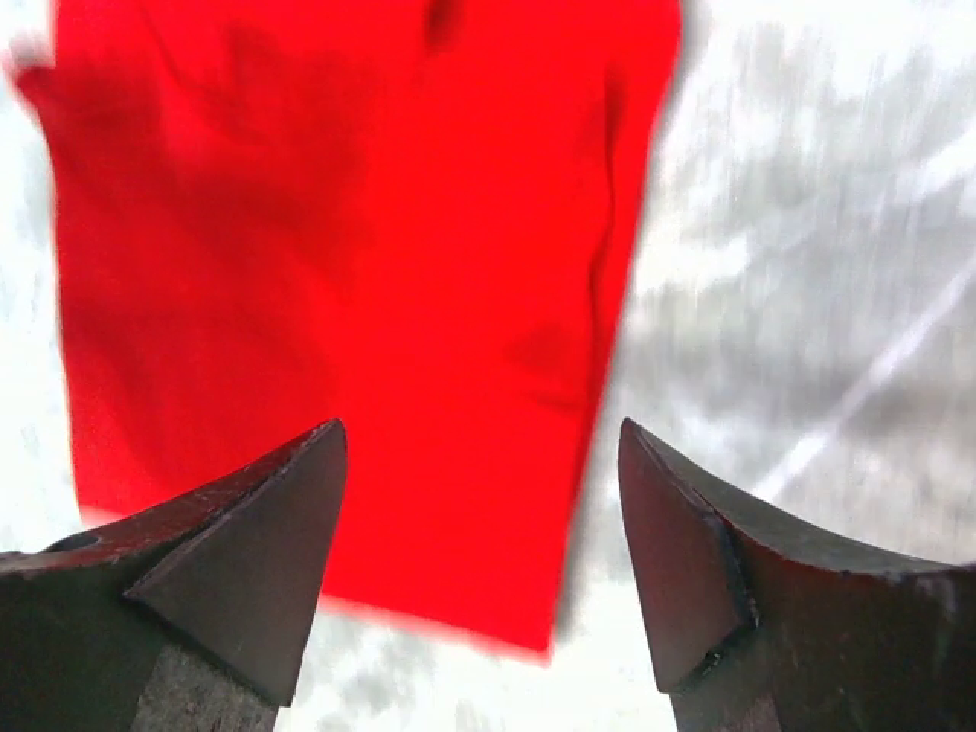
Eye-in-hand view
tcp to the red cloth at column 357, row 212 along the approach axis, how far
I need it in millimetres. 92
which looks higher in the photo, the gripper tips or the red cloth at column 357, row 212 the red cloth at column 357, row 212
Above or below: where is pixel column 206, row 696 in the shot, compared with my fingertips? below
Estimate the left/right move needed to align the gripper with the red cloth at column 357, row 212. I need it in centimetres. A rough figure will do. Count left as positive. 5
